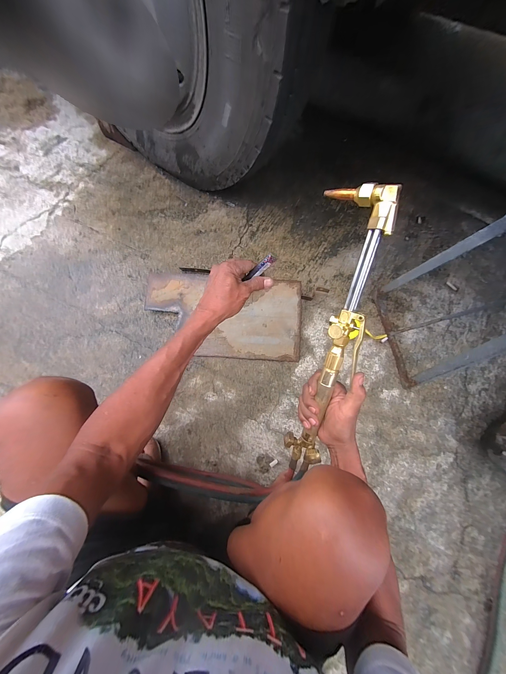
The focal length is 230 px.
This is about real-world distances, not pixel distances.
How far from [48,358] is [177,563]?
733 millimetres

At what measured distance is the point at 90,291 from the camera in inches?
30.15

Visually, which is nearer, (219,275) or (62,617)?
(62,617)

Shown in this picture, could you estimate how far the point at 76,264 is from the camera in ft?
2.588

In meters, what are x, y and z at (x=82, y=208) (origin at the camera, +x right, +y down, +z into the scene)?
(-0.643, -0.483, 0.862)

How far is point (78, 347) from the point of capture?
712mm

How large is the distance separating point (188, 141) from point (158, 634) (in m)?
0.994

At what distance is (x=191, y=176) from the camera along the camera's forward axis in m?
0.804

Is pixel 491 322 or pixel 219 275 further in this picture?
pixel 491 322

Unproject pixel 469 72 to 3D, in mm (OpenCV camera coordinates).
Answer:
(692, -847, 732)

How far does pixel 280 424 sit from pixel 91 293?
740 millimetres

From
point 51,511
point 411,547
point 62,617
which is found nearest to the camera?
point 62,617

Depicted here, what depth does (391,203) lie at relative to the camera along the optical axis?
27.8 centimetres

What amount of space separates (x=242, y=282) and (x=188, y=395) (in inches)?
16.56

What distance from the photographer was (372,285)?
803 mm

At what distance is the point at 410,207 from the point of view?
0.919m

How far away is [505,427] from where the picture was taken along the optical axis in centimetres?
60.7

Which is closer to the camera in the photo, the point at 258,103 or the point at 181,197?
the point at 258,103

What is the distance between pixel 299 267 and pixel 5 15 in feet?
5.210

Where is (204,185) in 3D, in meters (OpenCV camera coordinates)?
(-0.173, -0.543, 0.820)

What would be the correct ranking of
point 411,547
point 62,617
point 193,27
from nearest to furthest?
point 62,617 → point 193,27 → point 411,547

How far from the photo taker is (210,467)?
1.988 feet

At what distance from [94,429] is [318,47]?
2.596 ft
